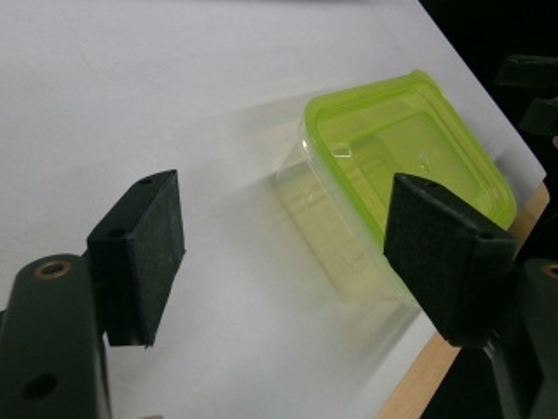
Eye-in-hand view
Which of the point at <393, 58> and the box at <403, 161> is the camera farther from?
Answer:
the point at <393, 58>
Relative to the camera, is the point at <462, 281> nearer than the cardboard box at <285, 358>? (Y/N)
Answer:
not in frame
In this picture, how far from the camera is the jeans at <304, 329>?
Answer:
not in the image
